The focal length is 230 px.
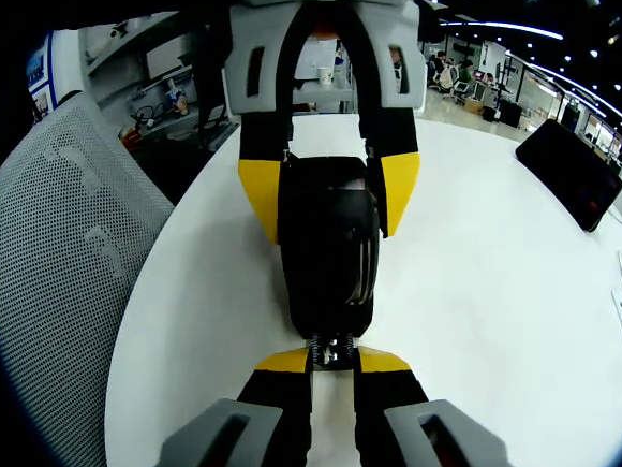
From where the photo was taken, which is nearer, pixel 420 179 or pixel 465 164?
pixel 420 179

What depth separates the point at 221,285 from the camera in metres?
0.160

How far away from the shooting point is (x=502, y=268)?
0.144 metres

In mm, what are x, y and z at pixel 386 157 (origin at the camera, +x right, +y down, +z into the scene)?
(35, -37, 100)

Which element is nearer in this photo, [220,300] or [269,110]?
[269,110]

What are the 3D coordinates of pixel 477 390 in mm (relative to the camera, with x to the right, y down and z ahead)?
(101, 97, 87)

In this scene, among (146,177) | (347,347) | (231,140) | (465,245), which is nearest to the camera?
(347,347)

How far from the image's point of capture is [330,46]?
822mm

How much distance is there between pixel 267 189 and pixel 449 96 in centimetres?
510.8

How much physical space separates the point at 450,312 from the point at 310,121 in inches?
14.95

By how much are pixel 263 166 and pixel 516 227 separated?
0.259 m

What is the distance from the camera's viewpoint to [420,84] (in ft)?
0.268

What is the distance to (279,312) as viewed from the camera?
0.467 feet

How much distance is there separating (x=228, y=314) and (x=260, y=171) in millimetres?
99

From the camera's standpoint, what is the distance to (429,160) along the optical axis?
0.880 feet

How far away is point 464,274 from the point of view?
0.483 ft

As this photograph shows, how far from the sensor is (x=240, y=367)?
0.117 metres
